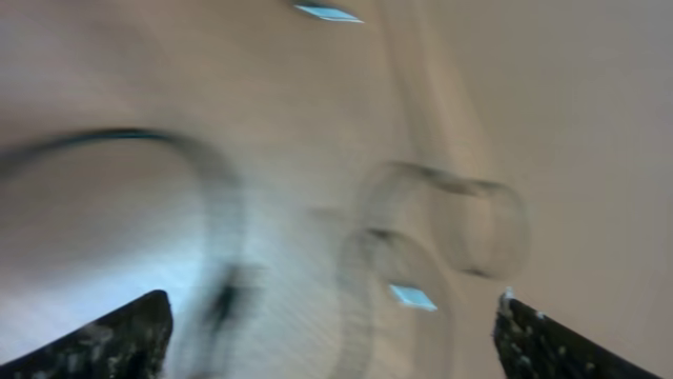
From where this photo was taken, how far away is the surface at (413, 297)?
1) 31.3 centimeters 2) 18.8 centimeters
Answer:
1)
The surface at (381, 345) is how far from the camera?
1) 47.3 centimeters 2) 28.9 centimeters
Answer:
2)
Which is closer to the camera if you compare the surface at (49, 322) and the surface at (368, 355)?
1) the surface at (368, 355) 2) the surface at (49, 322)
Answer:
2)
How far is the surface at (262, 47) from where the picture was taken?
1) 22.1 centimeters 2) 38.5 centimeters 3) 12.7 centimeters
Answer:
1)
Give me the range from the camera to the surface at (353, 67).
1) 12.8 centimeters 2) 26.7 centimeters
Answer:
2)
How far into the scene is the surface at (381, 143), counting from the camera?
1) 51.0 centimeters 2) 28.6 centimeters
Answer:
2)
